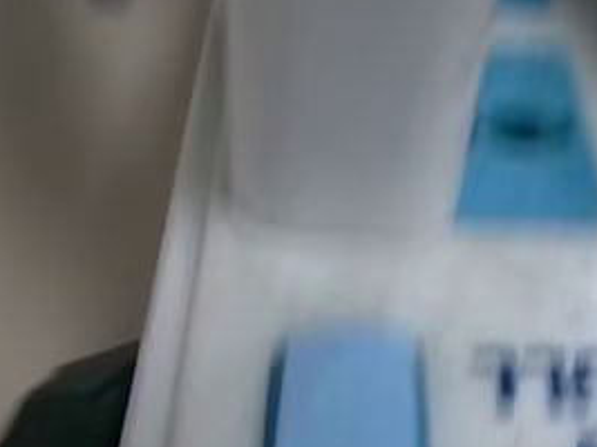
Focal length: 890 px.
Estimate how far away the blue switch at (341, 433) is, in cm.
6.8
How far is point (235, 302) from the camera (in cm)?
8.1
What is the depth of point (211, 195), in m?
0.091
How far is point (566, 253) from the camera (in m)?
0.087
